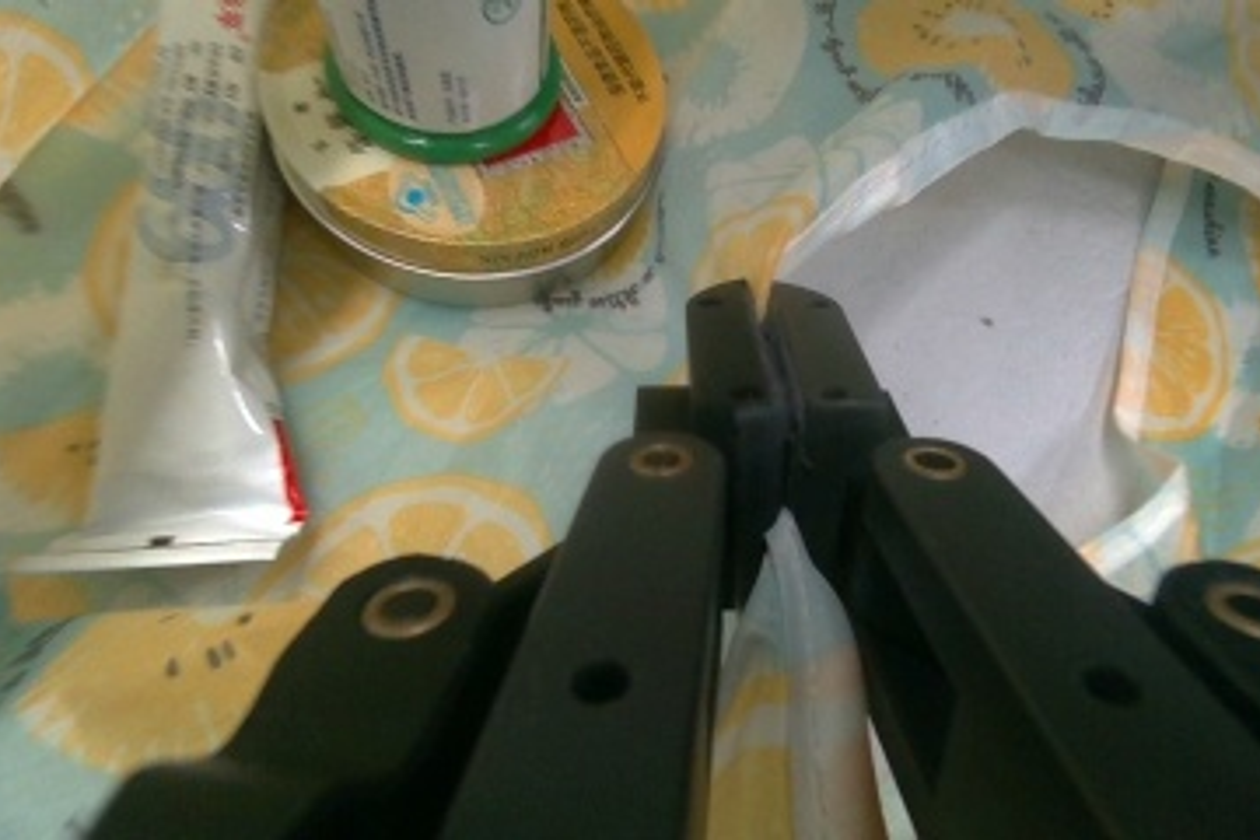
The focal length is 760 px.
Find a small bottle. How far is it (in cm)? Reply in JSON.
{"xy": [442, 64], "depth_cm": 11.2}
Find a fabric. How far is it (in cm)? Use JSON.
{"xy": [460, 411], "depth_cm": 13.5}
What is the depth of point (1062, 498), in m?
0.160
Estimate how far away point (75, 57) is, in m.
0.142
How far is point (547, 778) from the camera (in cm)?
4.7
